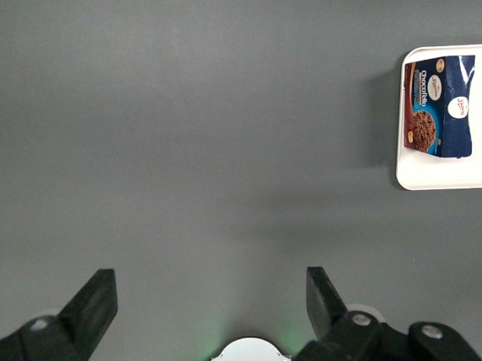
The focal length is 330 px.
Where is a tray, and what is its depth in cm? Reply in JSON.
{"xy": [466, 172], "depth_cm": 63.0}
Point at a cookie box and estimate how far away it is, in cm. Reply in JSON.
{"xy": [440, 108], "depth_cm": 50.8}
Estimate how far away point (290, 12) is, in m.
0.59
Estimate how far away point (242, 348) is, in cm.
69.6
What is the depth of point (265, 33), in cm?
59.4
